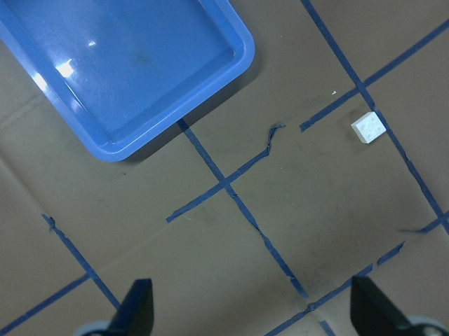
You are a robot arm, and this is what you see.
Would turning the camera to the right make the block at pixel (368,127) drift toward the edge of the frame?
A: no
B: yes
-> A
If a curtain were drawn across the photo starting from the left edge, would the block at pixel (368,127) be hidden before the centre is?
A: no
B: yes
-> A
